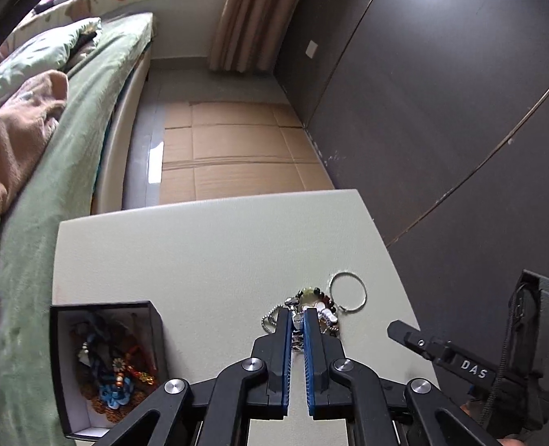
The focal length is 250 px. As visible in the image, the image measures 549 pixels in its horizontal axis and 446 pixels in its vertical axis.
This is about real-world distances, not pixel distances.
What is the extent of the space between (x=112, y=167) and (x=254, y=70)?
127.2 centimetres

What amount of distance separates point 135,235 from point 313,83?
3.760 feet

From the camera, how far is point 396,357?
245 millimetres

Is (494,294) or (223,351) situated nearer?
(223,351)

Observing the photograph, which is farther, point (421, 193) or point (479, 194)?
point (421, 193)

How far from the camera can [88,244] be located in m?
0.236

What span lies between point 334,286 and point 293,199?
13.0 cm

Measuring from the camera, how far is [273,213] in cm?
32.2

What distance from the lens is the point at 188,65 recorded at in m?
1.330

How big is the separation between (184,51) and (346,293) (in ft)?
5.492

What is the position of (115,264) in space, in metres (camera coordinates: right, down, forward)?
(-0.177, 0.041, 0.234)

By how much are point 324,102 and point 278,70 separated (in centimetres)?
65.1

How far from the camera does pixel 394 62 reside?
62.9 cm

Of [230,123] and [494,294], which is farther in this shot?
[230,123]

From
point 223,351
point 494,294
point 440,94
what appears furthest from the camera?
point 440,94

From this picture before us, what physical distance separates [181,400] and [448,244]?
692mm

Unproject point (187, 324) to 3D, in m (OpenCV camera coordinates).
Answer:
(-0.088, 0.097, 0.224)

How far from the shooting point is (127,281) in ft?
0.752

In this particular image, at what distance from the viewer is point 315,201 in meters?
0.351

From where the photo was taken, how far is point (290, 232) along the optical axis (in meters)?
0.312

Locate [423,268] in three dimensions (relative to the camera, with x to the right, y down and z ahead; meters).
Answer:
(0.432, 0.123, 0.628)

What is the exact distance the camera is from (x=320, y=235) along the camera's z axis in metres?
0.320

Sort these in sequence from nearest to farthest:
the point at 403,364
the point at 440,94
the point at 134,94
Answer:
the point at 403,364 → the point at 440,94 → the point at 134,94
